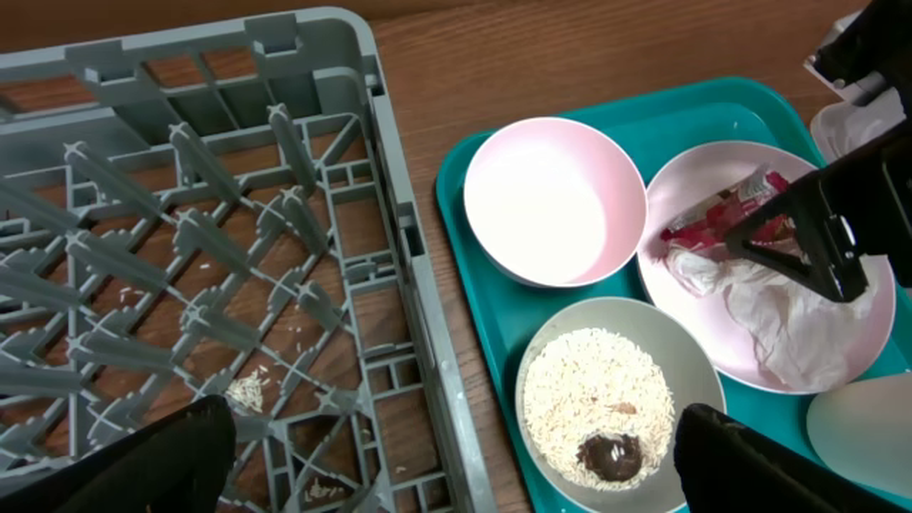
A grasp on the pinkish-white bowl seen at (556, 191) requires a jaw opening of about 12.0 centimeters.
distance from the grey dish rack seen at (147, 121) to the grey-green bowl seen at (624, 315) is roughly 33.5 centimeters
